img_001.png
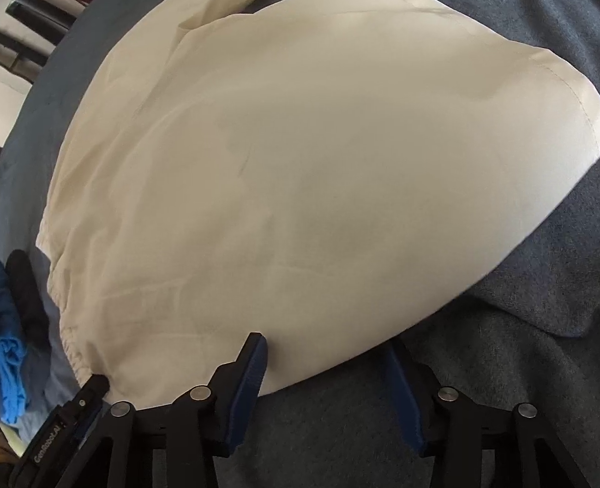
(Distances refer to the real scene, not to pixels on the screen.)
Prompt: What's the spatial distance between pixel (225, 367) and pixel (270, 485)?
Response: Roughly 83 mm

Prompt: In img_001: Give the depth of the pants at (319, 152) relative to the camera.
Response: Roughly 110 mm

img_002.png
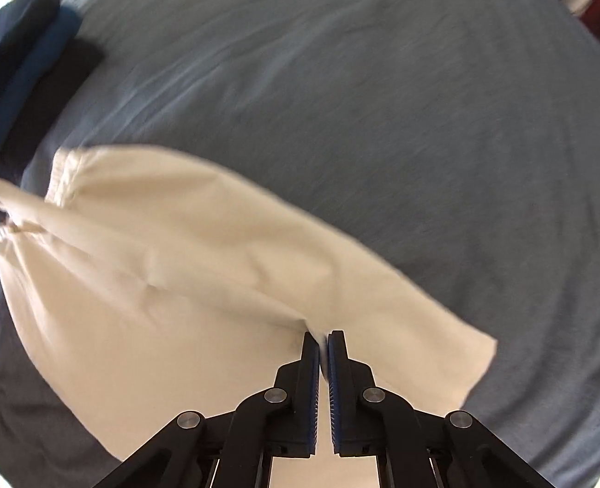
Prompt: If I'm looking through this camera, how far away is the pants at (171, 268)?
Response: Roughly 145 mm

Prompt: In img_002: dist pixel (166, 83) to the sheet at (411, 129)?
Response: Roughly 198 mm

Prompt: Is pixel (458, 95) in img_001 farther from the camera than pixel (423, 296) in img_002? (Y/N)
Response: N

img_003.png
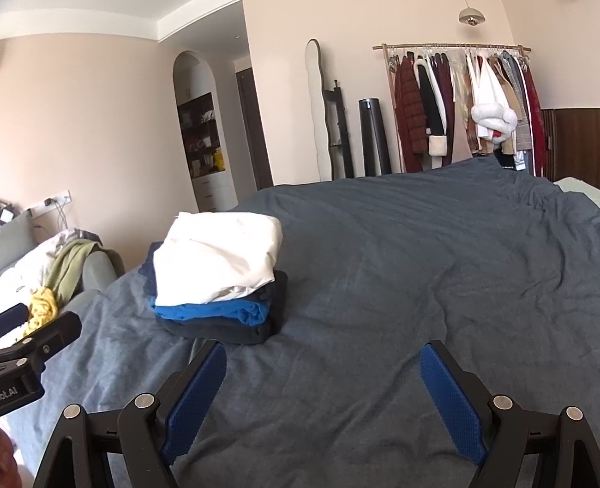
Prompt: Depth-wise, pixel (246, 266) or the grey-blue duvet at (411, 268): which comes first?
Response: Pixel (246, 266)

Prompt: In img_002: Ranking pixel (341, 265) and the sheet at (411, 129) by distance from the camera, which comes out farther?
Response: The sheet at (411, 129)

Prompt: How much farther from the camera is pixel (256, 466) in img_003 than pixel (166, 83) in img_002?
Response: 28 mm

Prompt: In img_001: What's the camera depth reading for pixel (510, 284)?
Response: Roughly 87 mm

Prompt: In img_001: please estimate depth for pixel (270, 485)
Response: Roughly 106 mm

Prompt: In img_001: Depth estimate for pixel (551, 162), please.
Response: Roughly 73 mm

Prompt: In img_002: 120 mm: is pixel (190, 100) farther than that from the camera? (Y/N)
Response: Y

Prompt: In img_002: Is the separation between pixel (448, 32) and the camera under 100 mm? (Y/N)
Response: N

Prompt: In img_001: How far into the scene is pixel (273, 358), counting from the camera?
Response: Roughly 108 mm

